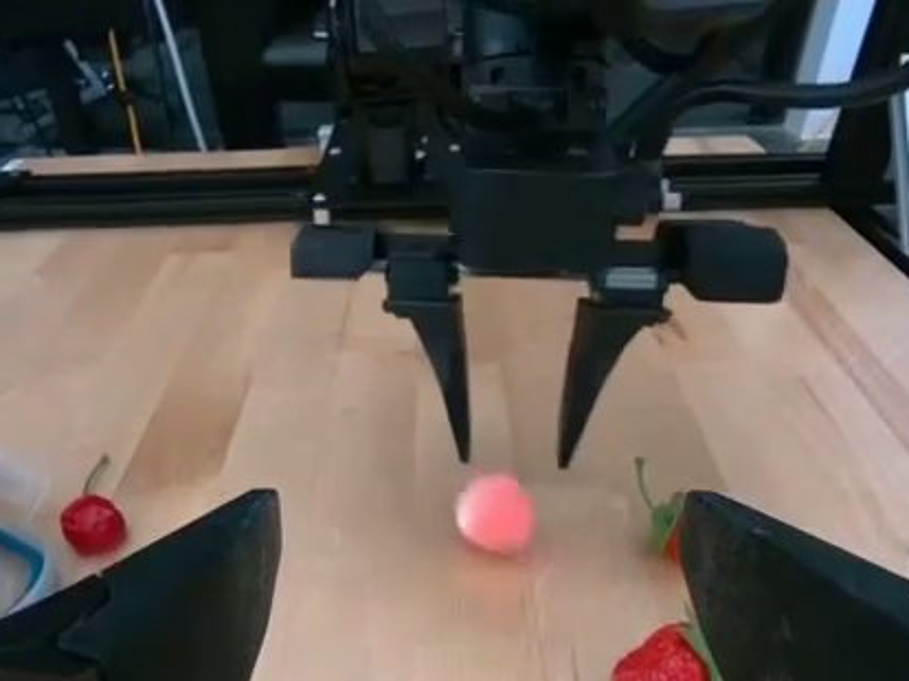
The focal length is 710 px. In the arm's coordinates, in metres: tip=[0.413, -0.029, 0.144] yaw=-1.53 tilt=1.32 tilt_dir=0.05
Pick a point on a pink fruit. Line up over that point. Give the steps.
Pink fruit: pixel (495, 517)
Where the gripper would land: below the image
Error right in the image ≈ 0.016 m
Error up in the image ≈ 0.132 m
Image right, in the arm's axes = (cos(yaw), sin(yaw)) = (cos(-1.53), sin(-1.53)) = (0.041, -0.999)
Image up, in the arm's axes = (-sin(yaw), cos(yaw)) = (0.999, 0.041)
Move = error right · image right + error up · image up = 0.016 · (0.041, -0.999) + 0.132 · (0.999, 0.041) = (0.133, -0.011) m
New position = tip + move = (0.413, -0.029) + (0.133, -0.011) = (0.546, -0.040) m
Length of the move = √(0.133² + (-0.011)²) = 0.133 m
Lined up before moving (within 0.02 m)? 0.133 ≥ 0.02, so no
